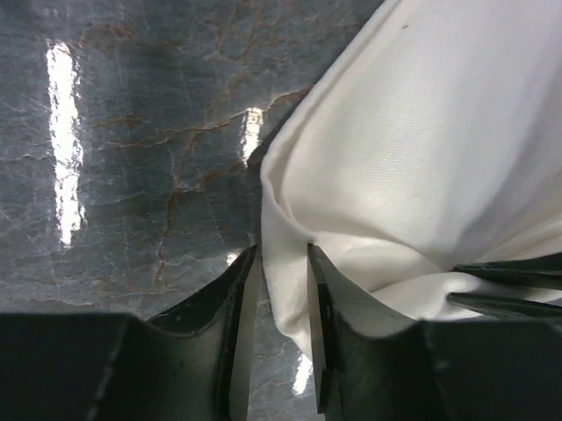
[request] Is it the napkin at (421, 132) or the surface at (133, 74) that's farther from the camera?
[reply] the napkin at (421, 132)
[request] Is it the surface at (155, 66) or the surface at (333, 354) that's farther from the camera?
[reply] the surface at (155, 66)
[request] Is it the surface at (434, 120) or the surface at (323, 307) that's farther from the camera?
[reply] the surface at (434, 120)
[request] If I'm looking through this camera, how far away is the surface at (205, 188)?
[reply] ~5.5 inches
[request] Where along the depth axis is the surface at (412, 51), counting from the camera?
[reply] ~5.8 inches
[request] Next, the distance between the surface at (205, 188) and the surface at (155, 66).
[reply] ~1.9 inches
